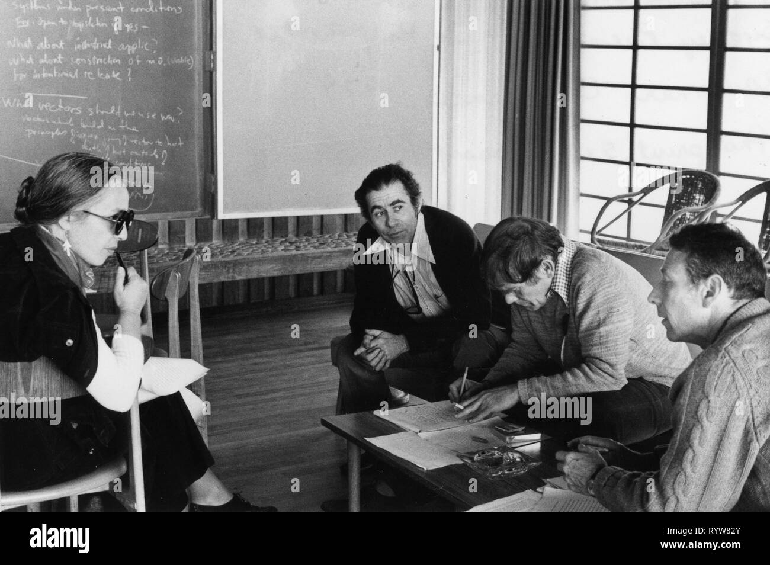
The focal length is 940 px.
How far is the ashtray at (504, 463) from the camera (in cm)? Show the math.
Edge pixels: (466, 464), (535, 459)
Actual size ≈ 15.7 cm
Apparent size = √((535 - 466)² + (464 - 459)²) = 69 px
Distance = focal length × actual size / apparent size = 940 × 15.7 / 69 = 213.9 cm
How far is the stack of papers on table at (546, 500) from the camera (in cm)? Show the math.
Edge pixels: (468, 510), (607, 510)
Actual size ≈ 28.5 cm
Apparent size = 607 - 468 = 139 px
Distance = focal length × actual size / apparent size = 940 × 28.5 / 139 = 192.7 cm
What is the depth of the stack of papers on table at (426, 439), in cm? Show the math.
Edge pixels: (369, 442), (499, 417)
Actual size ≈ 32.9 cm
Apparent size = √((499 - 369)² + (442 - 417)²) = 132 px
Distance = focal length × actual size / apparent size = 940 × 32.9 / 132 = 234.3 cm
